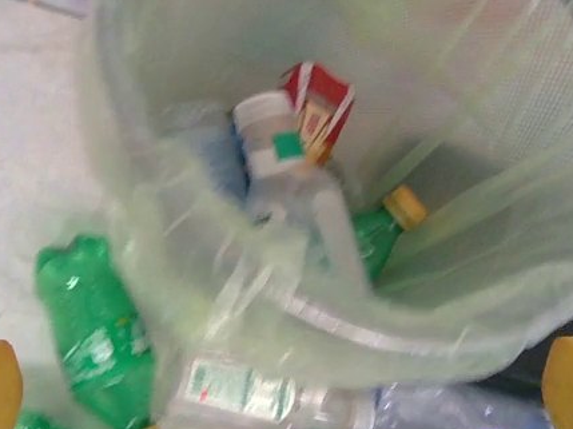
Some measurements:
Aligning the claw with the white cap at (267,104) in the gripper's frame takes 6 millimetres to the left and 44 millimetres down.
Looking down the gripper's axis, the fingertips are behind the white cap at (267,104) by 271 millimetres.
